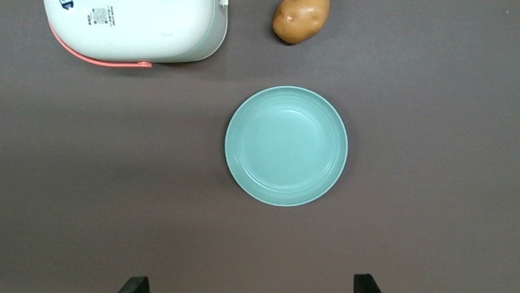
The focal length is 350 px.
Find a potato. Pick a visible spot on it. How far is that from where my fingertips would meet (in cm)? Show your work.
Where the fingertips would meet: at (255, 271), depth ~ 15.5 cm
Potato: at (302, 13), depth ~ 48.6 cm
Forward = object depth - fingertip depth = 48.6 - 15.5 = 33.1 cm
Right of the fingertips ~ 4.5 cm
Down from the fingertips ~ -25.0 cm
Total distance = sqrt(forward**2 + right**2 + down**2) = sqrt(33.1**2 + 4.5**2 + (-25.0)**2) = 41.7 cm
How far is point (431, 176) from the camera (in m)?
0.584
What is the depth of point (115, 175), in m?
0.589
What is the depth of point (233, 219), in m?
0.601
